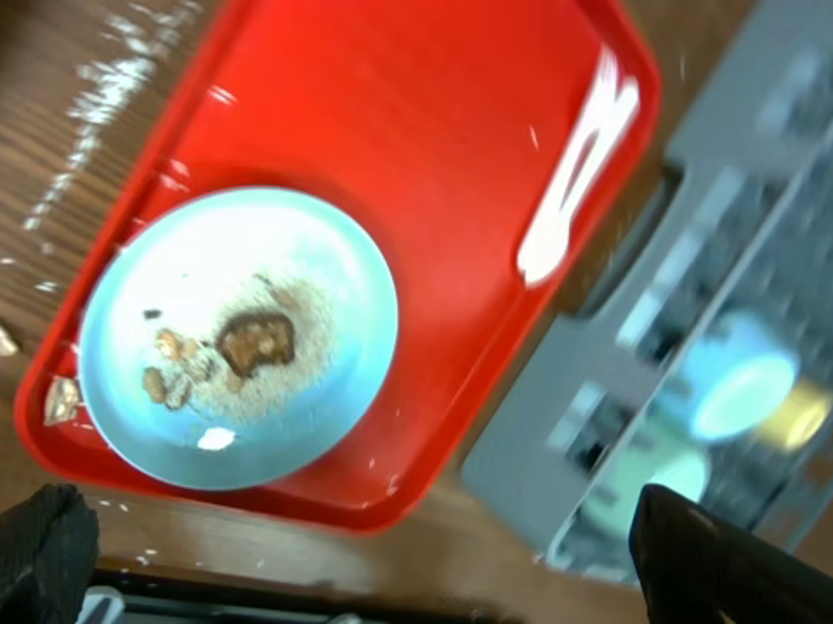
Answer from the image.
- Work out how far the gripper fingertips are from the round light blue plate at x=242, y=227. No need to be exact.
- 9 in
- Report the distance the red tray at x=360, y=103 lies ahead of the fingertips along the gripper's heading. No need to be exact.
- 10 in
